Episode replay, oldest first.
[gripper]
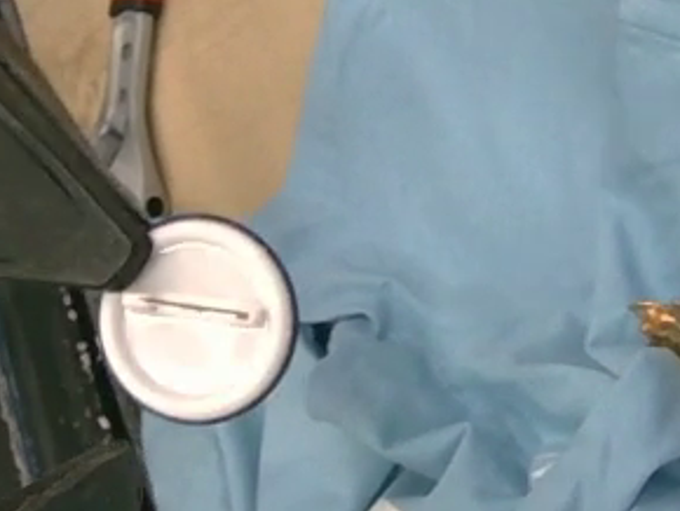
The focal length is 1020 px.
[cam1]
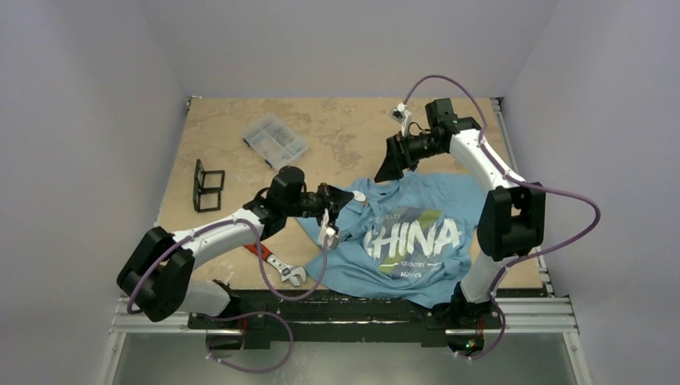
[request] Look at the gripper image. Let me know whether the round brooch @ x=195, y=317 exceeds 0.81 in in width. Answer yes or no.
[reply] yes
